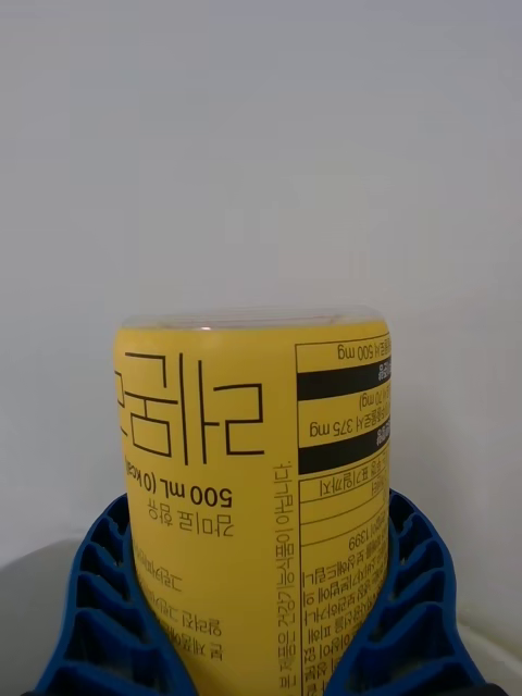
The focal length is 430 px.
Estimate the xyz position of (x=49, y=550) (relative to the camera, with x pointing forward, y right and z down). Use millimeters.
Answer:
(385, -191, 184)

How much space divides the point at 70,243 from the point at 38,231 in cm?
2.8

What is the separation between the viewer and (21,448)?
381 millimetres

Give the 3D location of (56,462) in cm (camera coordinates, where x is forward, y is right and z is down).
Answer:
(37.2, -17.9, 10.0)

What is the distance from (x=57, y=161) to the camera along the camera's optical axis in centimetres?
27.6

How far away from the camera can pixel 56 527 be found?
0.39 metres

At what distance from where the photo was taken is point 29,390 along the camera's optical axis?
354mm

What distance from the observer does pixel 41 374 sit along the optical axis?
343 millimetres

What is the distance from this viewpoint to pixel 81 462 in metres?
0.36

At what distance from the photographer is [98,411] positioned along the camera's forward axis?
1.095 feet

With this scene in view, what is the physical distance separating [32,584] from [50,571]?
18 mm

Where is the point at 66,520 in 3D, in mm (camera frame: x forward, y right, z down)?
(387, -176, 157)

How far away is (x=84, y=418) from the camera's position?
34.2 centimetres

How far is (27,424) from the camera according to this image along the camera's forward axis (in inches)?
14.50
